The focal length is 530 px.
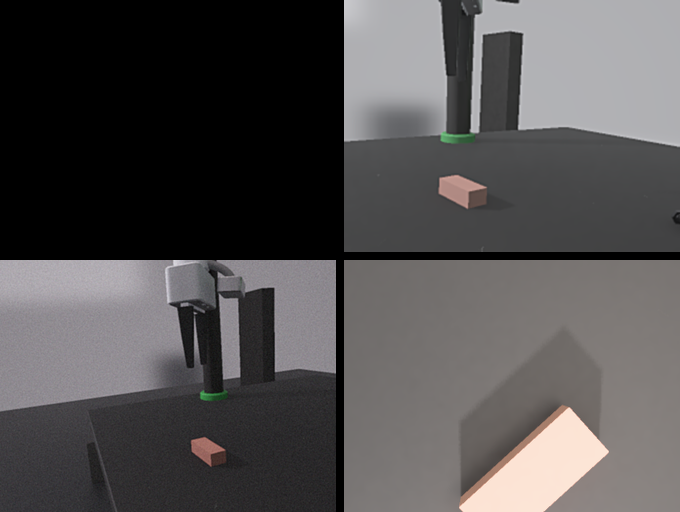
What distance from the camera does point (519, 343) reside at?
0.275 m

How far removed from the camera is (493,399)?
0.900 feet

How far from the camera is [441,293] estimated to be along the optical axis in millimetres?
272

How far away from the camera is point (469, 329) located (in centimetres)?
27.3

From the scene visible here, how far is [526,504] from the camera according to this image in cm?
25.3

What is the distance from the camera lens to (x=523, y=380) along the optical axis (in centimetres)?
27.5

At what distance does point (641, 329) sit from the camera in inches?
10.96

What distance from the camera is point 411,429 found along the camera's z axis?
27.2 centimetres

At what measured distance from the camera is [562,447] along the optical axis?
0.254m
